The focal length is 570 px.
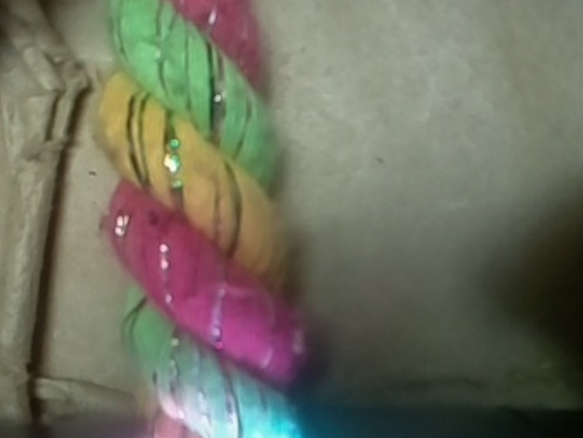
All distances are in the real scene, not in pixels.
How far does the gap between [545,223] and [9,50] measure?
0.213 feet

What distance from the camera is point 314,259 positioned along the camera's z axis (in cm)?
6.5

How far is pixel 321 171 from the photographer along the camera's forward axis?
65 millimetres

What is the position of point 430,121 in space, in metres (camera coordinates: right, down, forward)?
(0.015, -0.011, 0.065)

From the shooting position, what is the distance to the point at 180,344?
55mm

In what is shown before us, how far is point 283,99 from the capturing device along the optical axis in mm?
66

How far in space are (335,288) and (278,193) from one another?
12 mm

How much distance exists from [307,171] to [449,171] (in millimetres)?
15

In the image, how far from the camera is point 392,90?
0.215 feet

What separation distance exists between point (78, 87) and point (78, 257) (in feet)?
0.068

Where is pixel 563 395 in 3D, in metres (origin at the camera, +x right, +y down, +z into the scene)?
(0.029, 0.019, 0.063)

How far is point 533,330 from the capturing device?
0.064m

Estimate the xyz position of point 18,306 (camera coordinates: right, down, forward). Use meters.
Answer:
(-0.033, 0.010, 0.064)

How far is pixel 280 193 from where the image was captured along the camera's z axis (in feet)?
0.214

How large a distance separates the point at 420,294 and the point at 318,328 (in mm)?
12

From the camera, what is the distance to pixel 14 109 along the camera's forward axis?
2.61 inches

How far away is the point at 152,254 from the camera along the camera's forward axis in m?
0.055

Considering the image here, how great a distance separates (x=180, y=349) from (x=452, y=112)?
39 millimetres
